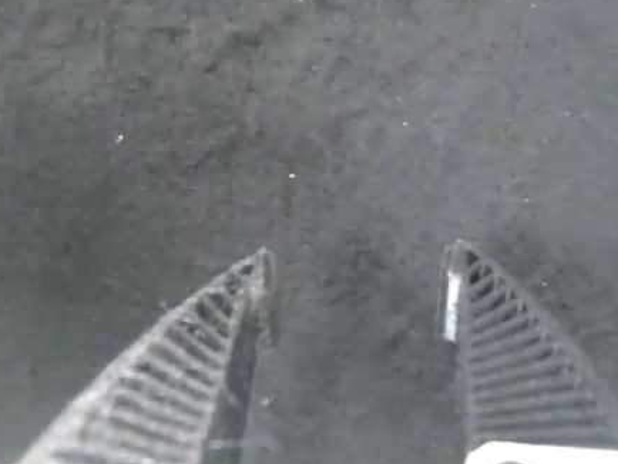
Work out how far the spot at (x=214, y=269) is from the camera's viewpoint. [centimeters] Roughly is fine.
It's roughly 15 cm from the lens.
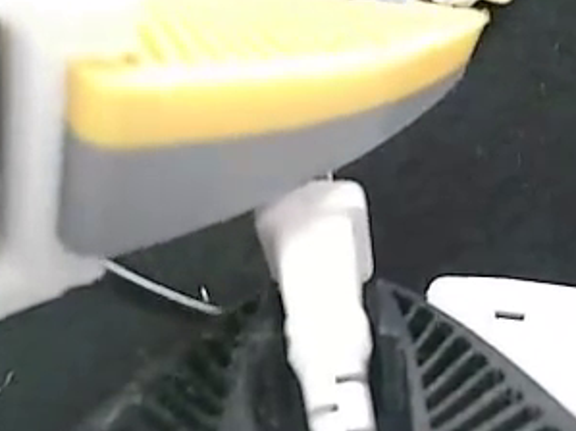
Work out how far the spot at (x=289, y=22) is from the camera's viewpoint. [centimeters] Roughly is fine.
It's roughly 10 cm from the lens.
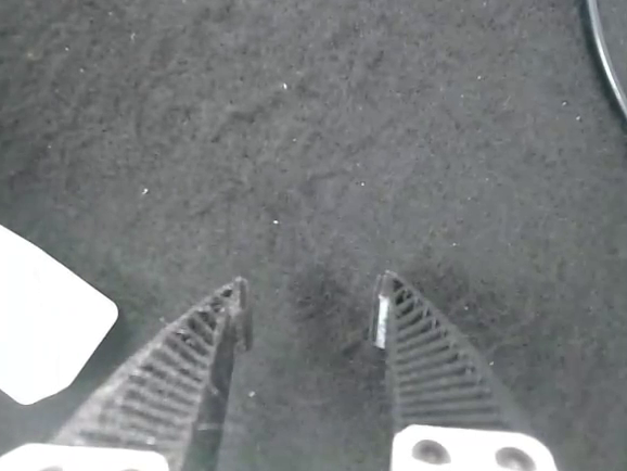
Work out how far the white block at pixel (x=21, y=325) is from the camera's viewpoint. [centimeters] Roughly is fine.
It's roughly 14 cm from the lens.
